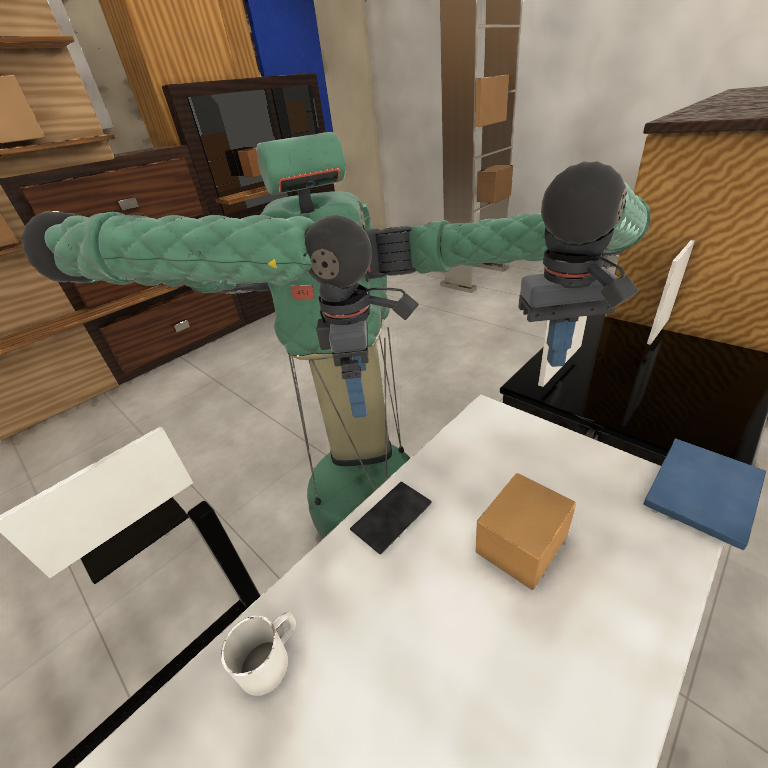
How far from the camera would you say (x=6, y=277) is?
2.464 metres

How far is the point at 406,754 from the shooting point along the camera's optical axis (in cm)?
61.4

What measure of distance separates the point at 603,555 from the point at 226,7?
4281mm

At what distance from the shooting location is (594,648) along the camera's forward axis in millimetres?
700

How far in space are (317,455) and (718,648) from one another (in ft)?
5.977

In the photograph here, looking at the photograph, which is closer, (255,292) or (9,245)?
(9,245)

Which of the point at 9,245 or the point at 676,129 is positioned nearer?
the point at 676,129

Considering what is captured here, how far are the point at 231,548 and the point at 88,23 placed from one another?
381.3 centimetres

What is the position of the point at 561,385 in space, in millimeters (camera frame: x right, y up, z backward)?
(595, -5, -1373)

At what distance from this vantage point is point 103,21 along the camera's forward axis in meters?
2.942

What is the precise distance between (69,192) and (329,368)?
2221 millimetres

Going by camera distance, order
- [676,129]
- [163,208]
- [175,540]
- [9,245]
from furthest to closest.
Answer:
[163,208]
[9,245]
[175,540]
[676,129]

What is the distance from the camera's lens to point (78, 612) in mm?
1697

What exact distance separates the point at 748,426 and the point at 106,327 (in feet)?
11.403

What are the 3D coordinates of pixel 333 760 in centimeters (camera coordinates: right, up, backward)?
(-7.6, -56.8, -61.7)

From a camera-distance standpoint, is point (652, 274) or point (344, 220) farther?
point (652, 274)

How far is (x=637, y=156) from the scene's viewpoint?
3.430 metres

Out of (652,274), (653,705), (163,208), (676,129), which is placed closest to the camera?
(653,705)

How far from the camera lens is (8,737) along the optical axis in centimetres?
136.8

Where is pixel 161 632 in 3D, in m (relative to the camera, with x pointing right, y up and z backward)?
(-0.867, -0.969, -1.596)

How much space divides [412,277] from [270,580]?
3.321 m

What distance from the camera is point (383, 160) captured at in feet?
17.037

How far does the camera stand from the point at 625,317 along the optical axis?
1662 mm
